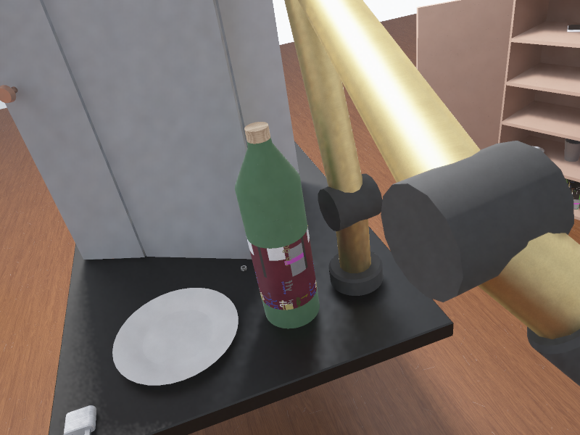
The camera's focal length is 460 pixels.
**depth from camera for the plate located at column 175, row 336**
It's about 720 mm away.

**What's the z-distance of the bottle located at column 277, row 231 from the camera?**
Looks like 605 mm.

**How much distance lies between the plug located at column 80, row 421 and the plate located at column 175, row 336, point to point?**
Approximately 170 mm.

**Could you tell me how far apart the spot at column 101, row 305 and the spot at column 217, row 61 really are?**
approx 466 mm

**Determine whether the spot at column 320, row 259 or the plug located at column 80, row 421 is closer to the camera.**
The plug located at column 80, row 421 is the nearer one.

**The spot at column 217, row 61: more than 500 mm from the lens or not? Reply YES or NO.**
YES

**How far is the spot at column 170, row 18 from where the picture was taken?**
Somewhere near 636 mm.

**Not the pixel distance, the real one: how far is the bottle located at column 277, row 231 from the spot at column 170, row 18?**
That's roughly 328 mm.

